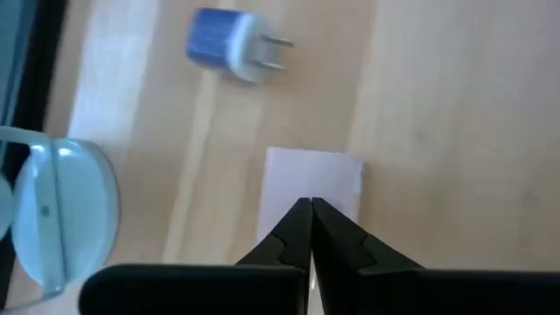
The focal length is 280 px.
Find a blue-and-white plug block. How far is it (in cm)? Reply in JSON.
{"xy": [229, 43], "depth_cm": 13.0}
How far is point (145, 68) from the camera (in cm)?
18.8
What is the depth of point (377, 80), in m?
0.132
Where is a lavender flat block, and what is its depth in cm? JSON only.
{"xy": [313, 175], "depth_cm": 12.7}
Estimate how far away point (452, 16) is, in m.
0.122
